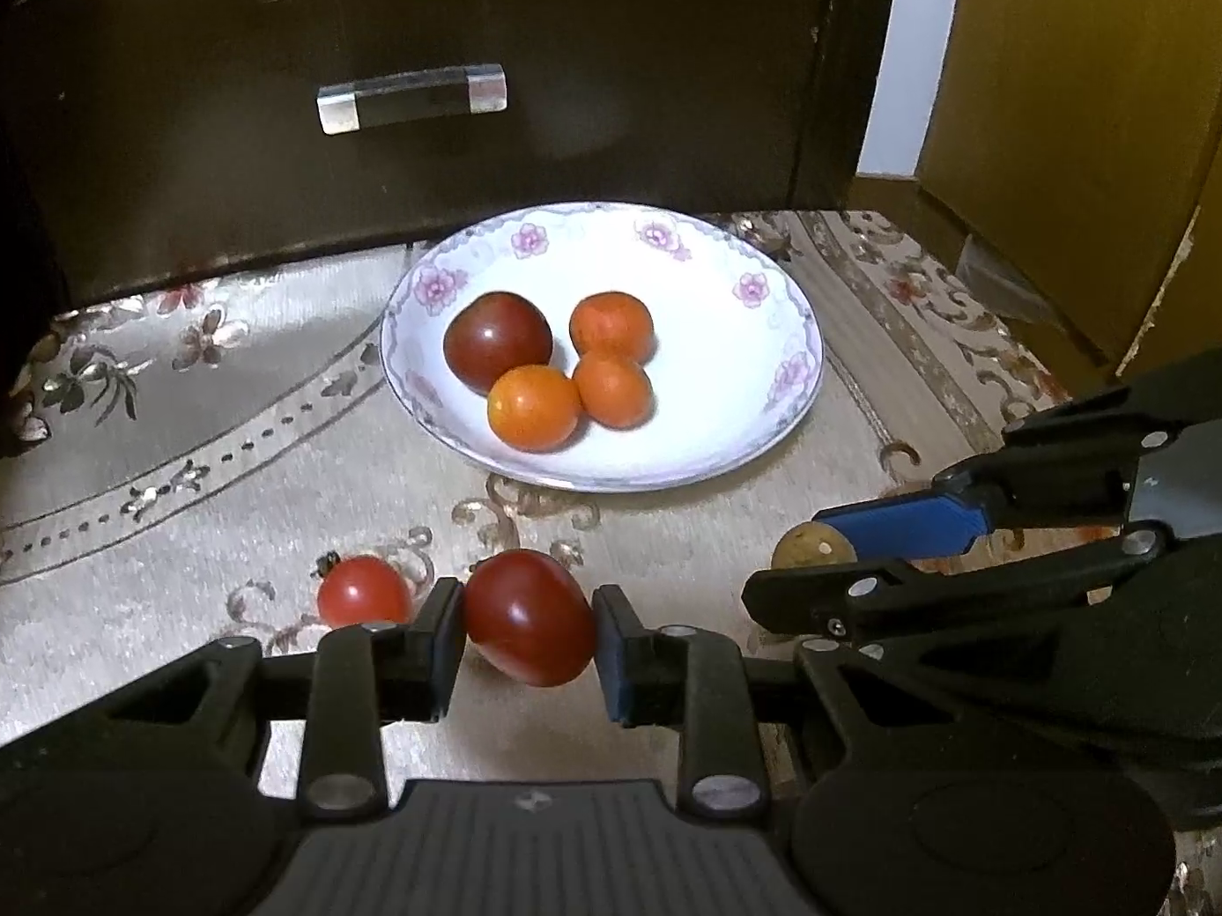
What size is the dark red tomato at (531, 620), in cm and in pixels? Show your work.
Physical span ≈ 3.3 cm
Edge pixels: (484, 562), (576, 675)
Span in the image = √((576 - 484)² + (675 - 562)²) = 146 px
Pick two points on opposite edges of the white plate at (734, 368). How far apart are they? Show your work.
Physical span ≈ 17.8 cm
Edge pixels: (381, 347), (822, 347)
Span in the image = 822 - 381 = 441 px
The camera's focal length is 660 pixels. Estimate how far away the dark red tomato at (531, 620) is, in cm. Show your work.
Depth = focal length × physical span / span in the image = 660 × 3.3 / 146 = 14.9 cm
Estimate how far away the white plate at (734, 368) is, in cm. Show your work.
Depth = focal length × physical span / span in the image = 660 × 17.8 / 441 = 26.6 cm
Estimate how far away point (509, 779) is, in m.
0.18
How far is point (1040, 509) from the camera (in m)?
0.12
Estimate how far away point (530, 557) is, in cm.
14.8
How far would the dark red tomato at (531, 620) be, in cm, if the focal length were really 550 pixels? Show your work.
Depth = focal length × physical span / span in the image = 550 × 3.3 / 146 = 12.4 cm
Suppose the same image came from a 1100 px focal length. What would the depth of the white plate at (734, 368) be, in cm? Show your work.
Depth = focal length × physical span / span in the image = 1100 × 17.8 / 441 = 44.4 cm
